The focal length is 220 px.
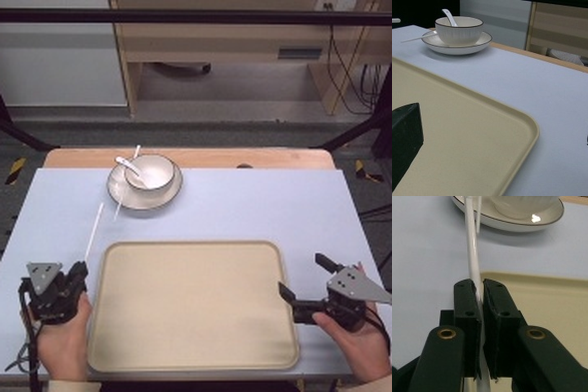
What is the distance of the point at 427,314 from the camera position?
19.5cm

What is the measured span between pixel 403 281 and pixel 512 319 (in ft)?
0.536

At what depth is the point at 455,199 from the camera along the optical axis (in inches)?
11.42

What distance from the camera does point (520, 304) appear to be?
0.232 metres

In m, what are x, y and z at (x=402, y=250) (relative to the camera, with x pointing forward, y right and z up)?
(0.240, -0.098, 0.050)

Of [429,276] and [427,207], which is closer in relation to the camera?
[429,276]

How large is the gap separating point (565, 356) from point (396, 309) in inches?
6.30

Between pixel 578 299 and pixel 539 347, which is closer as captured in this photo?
pixel 539 347

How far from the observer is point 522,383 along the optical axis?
7.7cm

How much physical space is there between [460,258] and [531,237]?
12.4cm

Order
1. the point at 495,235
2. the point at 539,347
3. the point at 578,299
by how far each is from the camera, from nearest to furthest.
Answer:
the point at 539,347 → the point at 578,299 → the point at 495,235

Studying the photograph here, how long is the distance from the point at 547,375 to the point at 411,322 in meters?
0.150

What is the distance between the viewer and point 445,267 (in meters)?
0.241

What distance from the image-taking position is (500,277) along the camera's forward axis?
0.795ft

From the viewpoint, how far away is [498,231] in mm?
319

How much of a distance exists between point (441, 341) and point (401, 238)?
0.726 ft

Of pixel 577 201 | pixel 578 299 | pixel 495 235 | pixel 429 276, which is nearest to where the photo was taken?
pixel 429 276

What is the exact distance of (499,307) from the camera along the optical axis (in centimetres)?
8.3

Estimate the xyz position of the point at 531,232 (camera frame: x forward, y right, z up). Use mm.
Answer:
(341, 60, 91)

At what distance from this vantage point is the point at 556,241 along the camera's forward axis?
340mm

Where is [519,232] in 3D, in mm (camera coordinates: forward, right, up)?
(331, 41, 89)

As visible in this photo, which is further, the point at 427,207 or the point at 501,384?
the point at 427,207
